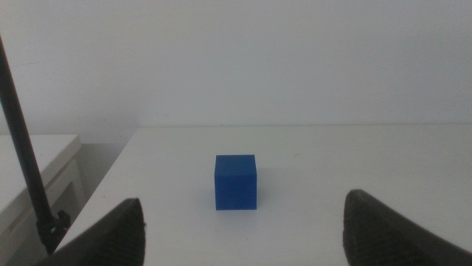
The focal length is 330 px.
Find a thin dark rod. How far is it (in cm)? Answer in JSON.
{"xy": [12, 120], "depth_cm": 40.6}
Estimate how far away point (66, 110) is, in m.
0.647
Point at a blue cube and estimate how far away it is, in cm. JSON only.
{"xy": [234, 166], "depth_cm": 41.7}
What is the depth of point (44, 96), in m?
0.635
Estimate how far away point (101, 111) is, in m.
0.647
